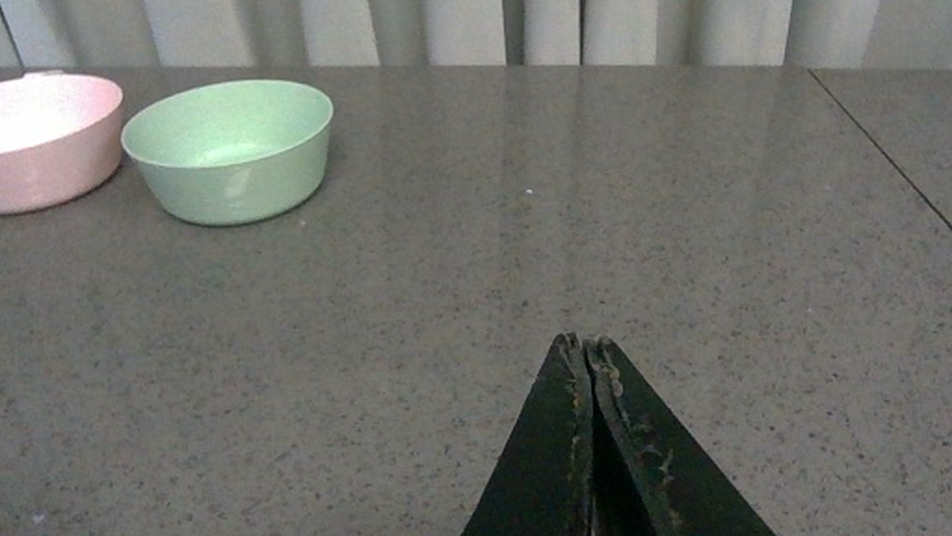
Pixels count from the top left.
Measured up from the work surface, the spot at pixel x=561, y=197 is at 0.0 centimeters.
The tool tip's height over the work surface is 15.7 centimeters.
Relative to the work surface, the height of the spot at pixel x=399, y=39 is 1.5 centimeters.
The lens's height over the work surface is 22.7 centimeters.
